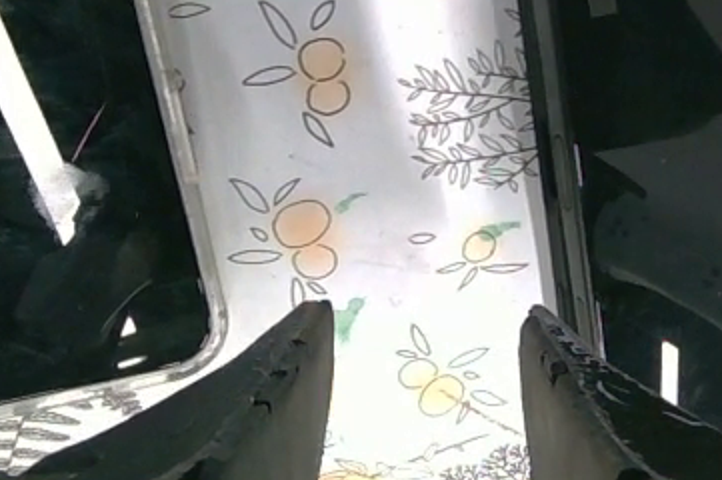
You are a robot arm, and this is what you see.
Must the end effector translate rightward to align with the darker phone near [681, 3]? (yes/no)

Yes.

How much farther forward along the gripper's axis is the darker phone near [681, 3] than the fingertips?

6.0 cm.

